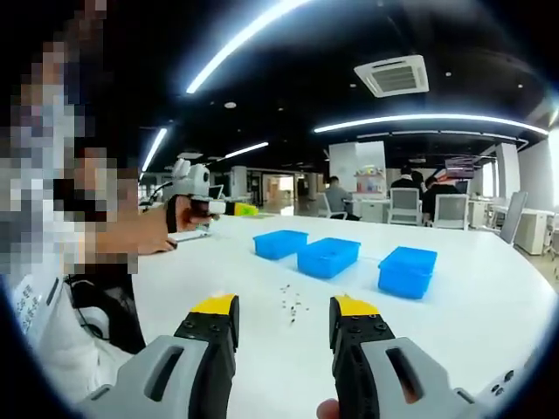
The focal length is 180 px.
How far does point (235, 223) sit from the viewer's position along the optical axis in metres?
1.216

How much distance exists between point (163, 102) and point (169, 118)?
2.227 ft

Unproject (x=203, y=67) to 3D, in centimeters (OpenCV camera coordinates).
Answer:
(-103.2, -183.3, 164.9)

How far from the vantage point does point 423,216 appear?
81.16 inches

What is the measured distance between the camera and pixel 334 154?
4.570 metres

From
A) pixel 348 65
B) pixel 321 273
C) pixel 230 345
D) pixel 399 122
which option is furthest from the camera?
pixel 399 122

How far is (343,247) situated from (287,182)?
13.995 ft

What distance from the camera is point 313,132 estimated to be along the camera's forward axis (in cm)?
433.9

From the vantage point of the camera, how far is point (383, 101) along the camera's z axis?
2508 millimetres

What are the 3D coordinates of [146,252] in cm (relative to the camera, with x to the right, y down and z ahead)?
(-53.2, 16.1, 55.4)

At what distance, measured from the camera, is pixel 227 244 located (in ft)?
2.410

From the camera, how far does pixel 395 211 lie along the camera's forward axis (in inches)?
93.29

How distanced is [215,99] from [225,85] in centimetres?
45.6

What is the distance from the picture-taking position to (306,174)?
4.665 meters

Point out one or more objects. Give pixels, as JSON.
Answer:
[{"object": "white bench", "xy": [489, 305]}]

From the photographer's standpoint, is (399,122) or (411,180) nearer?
(411,180)

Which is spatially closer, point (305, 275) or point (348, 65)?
point (305, 275)

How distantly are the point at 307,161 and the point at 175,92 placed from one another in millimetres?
3488
